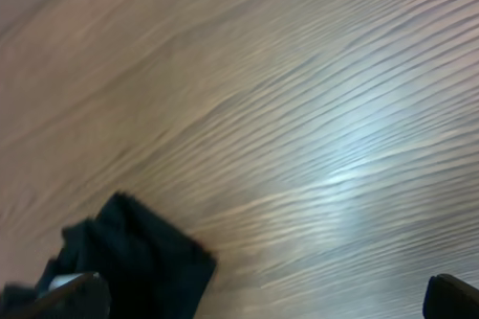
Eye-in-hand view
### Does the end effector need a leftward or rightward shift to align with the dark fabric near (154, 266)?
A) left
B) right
A)

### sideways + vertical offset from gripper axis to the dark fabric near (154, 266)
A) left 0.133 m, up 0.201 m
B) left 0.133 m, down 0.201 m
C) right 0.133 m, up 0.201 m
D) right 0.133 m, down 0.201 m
B)

